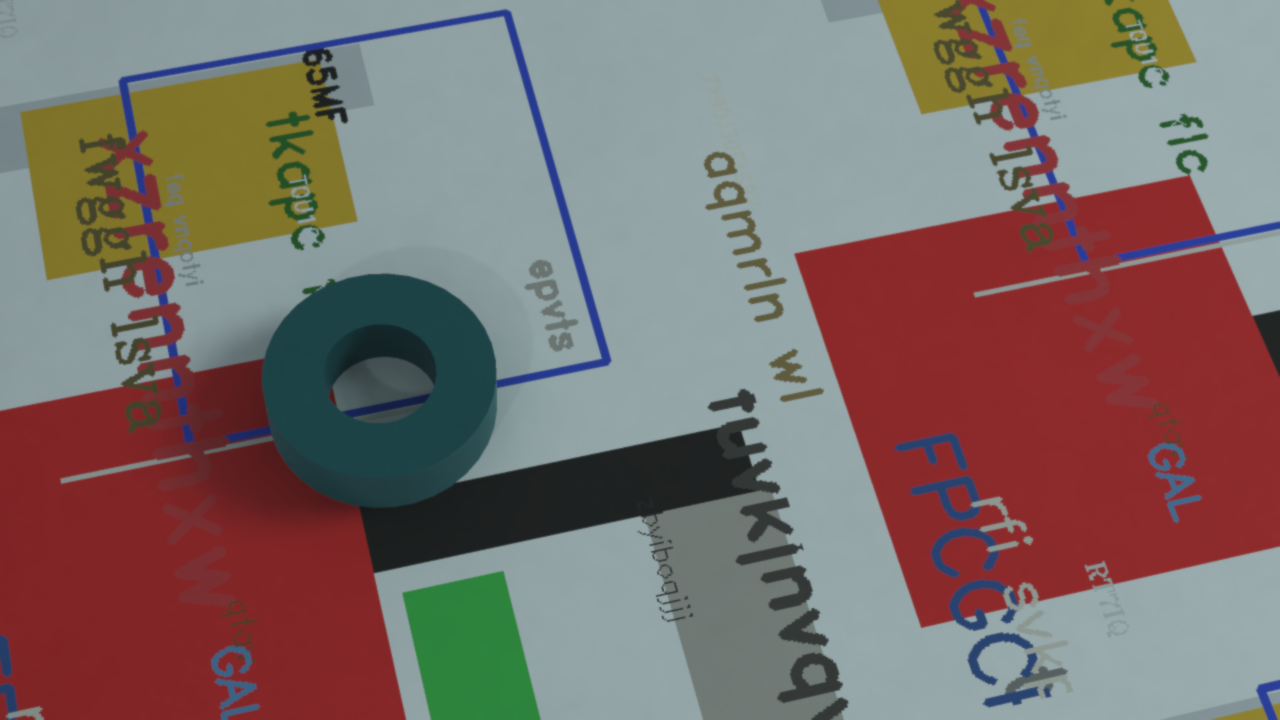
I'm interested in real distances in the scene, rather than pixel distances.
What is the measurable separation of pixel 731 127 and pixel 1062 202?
0.105 metres

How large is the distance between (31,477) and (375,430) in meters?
0.100

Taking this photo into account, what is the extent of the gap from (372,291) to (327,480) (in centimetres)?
5.8

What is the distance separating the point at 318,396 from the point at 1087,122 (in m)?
0.260

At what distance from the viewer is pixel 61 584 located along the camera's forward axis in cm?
64.5

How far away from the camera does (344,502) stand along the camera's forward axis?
0.661 m

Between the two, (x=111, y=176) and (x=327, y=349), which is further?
(x=111, y=176)

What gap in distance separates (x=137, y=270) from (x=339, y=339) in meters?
0.074

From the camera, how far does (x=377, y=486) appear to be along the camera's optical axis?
0.650m

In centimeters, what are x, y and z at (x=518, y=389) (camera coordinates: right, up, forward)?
(-3.5, -0.9, 68.2)

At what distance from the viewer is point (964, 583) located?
658 mm

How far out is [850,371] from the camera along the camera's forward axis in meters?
0.690

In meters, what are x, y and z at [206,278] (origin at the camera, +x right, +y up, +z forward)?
(-0.129, 0.024, 0.696)

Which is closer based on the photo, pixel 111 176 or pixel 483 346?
pixel 483 346

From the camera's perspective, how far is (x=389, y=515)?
660 mm

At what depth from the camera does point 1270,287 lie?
711mm

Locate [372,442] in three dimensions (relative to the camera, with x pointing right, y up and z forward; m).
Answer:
(-0.074, -0.023, 0.650)

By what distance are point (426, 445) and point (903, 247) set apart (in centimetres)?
16.3

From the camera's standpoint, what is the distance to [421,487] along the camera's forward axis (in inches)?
25.82

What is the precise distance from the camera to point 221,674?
63.5 cm
